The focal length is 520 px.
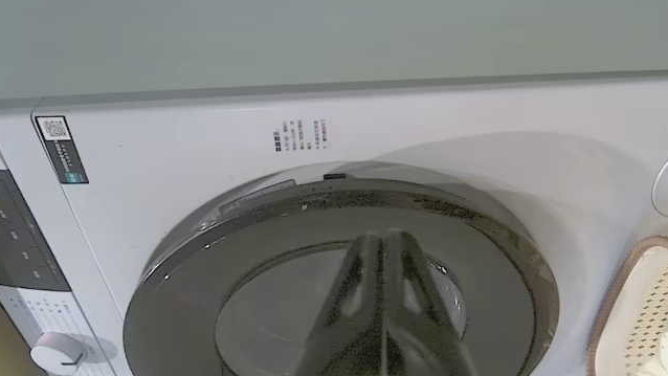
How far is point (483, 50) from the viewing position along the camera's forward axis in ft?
1.34

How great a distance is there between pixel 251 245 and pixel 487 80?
0.848ft

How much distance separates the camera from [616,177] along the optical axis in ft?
1.62

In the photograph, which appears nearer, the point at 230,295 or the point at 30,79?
the point at 30,79

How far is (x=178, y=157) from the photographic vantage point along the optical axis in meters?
0.45

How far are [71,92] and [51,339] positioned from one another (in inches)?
12.06

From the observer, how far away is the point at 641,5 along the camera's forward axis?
0.39 metres

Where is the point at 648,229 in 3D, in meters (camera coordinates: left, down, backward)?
(-0.352, 0.048, -0.540)

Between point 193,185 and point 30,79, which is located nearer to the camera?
point 30,79

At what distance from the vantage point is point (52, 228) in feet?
1.60

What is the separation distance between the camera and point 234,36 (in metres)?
0.39

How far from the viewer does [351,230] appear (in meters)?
0.48

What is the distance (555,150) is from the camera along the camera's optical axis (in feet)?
1.54

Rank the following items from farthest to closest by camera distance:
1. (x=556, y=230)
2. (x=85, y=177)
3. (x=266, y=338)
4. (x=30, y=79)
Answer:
(x=266, y=338)
(x=556, y=230)
(x=85, y=177)
(x=30, y=79)

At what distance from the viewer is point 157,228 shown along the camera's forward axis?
0.50 m

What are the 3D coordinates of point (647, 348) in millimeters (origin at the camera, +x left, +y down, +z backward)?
(-411, 212, -632)

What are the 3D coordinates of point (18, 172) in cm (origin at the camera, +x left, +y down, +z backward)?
(26.2, -1.3, -45.1)

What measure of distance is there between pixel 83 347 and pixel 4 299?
0.10 metres

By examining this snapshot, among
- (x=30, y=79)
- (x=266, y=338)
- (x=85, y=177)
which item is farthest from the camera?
(x=266, y=338)

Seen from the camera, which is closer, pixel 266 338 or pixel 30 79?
pixel 30 79

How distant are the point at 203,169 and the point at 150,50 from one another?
0.11m

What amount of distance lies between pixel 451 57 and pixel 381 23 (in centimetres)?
6.5

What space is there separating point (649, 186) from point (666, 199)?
0.03 m
